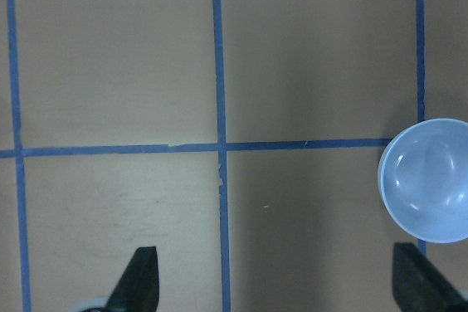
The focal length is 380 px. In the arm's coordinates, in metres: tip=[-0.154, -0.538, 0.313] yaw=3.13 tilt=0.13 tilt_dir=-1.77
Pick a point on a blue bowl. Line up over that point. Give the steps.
Blue bowl: at (441, 173)
Spot straight below the gripper: (249, 166)
Gap right in the image: about 0.231 m
Gap up in the image: about -0.015 m
Image right, in the arm's axes = (cos(yaw), sin(yaw)) = (cos(3.13), sin(3.13)) = (-1.000, 0.012)
Image up, in the arm's axes = (-sin(yaw), cos(yaw)) = (-0.012, -1.000)
Move = gap right * image right + gap up * image up = 0.231 * (-1.000, 0.012) + (-0.015) * (-0.012, -1.000) = (-0.231, 0.018) m
Target = tip + move = (-0.154, -0.538) + (-0.231, 0.018) = (-0.385, -0.520) m
Distance to move = sqrt((-0.231)^2 + 0.018^2) = 0.232 m
Lined up already (within 0.02 m)? 0.232 >= 0.02, so no
